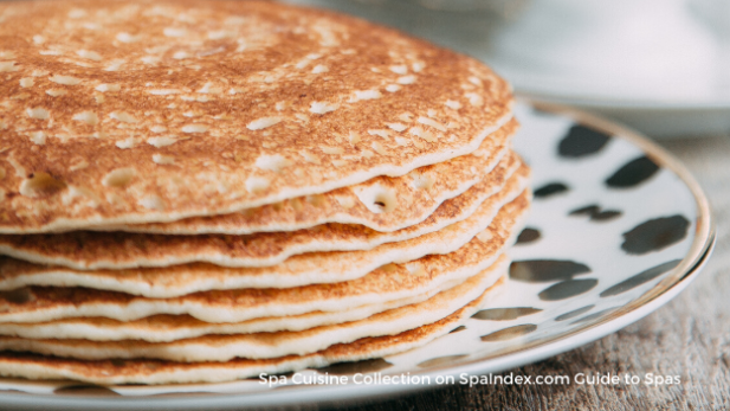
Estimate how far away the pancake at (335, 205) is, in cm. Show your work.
Edge pixels: (119, 229), (517, 122)
Real size ≈ 8.5 cm
Size in the image = √((517 - 119)² + (229 - 122)²) = 412 px
Focal length ≈ 2370 px
Depth = focal length · real size / size in the image = 2370 · 8.5 / 412 = 48.9 cm
